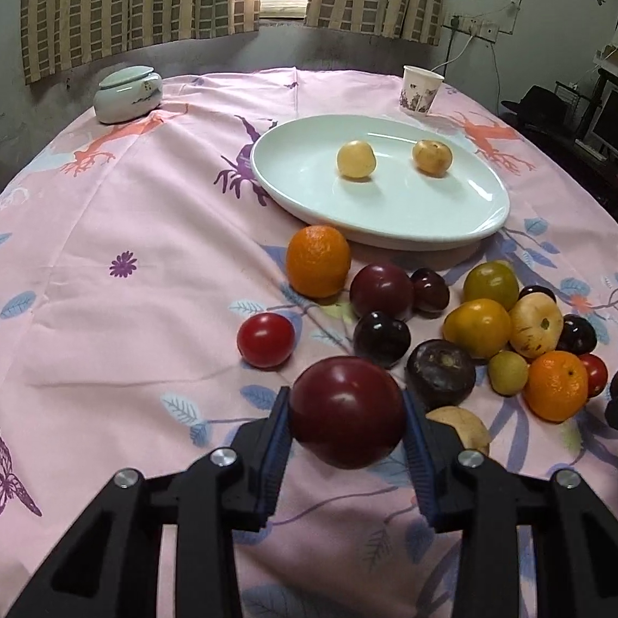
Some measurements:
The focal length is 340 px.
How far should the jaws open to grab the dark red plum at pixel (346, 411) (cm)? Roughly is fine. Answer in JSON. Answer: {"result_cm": 4}
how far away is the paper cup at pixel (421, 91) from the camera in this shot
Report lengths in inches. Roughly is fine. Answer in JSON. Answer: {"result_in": 18}
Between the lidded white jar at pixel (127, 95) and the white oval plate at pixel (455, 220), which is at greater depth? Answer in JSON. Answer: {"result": "lidded white jar"}
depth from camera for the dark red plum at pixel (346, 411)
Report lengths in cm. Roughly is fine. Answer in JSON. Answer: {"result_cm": 10}
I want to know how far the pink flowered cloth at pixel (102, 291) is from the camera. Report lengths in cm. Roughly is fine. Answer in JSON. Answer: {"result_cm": 20}
